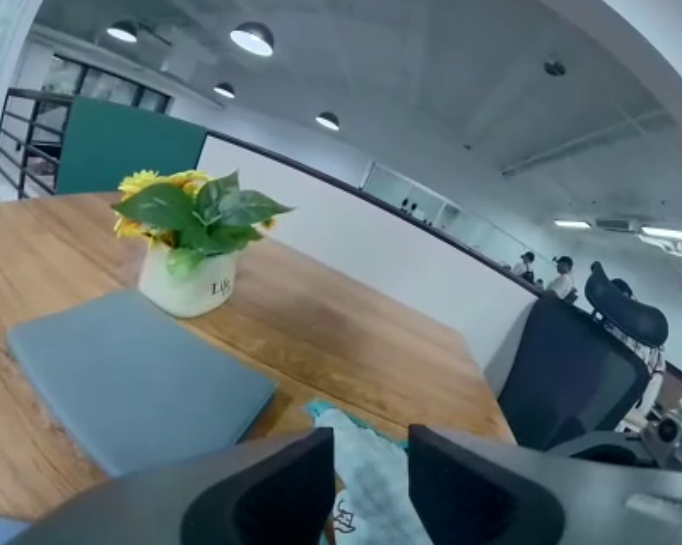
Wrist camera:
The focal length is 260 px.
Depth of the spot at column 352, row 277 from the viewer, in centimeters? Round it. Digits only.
73
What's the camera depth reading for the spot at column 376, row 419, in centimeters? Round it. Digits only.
26
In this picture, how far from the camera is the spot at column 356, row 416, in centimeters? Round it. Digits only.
26
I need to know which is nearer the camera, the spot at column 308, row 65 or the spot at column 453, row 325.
spot at column 453, row 325
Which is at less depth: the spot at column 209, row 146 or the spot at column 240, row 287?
spot at column 240, row 287
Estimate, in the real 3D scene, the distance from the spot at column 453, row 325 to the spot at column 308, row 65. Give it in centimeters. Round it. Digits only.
583
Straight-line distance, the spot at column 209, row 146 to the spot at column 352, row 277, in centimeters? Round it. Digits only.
60
